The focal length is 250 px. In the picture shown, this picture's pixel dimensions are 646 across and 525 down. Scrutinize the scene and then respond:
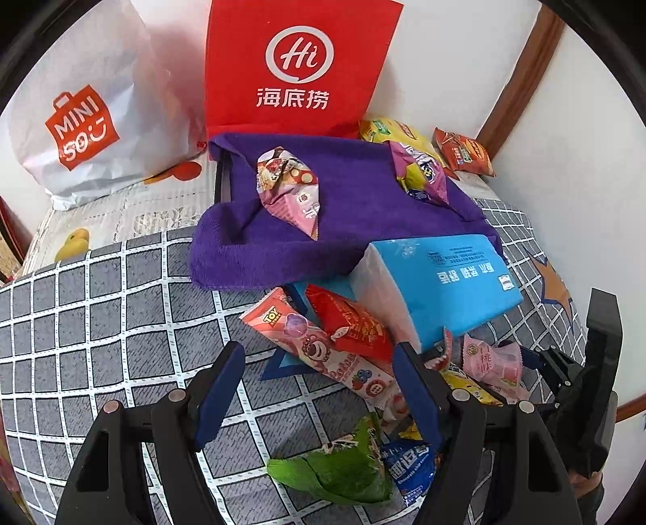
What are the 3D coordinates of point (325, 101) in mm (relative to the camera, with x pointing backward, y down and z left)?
(-273, -242, -10)

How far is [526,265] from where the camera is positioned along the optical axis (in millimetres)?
315

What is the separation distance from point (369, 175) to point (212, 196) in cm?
21.4

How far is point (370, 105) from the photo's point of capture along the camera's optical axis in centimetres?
39.7

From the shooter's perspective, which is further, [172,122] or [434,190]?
[434,190]

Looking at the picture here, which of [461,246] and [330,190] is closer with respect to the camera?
[461,246]

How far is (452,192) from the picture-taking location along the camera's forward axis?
32.0cm

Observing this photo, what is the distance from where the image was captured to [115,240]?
192 mm

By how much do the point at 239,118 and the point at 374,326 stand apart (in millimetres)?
298

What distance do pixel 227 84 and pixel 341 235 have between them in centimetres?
23.5

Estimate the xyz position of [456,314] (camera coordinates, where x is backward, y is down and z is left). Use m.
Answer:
(-0.156, 0.024, -0.098)

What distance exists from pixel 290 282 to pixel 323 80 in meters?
0.268

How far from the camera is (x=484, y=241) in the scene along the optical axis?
0.696ft

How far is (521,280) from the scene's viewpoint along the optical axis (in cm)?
28.0

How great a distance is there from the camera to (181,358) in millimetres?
154

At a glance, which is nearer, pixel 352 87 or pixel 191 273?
pixel 191 273

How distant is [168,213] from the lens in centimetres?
22.4

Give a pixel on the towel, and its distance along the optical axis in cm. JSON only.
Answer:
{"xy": [347, 218], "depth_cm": 26.4}
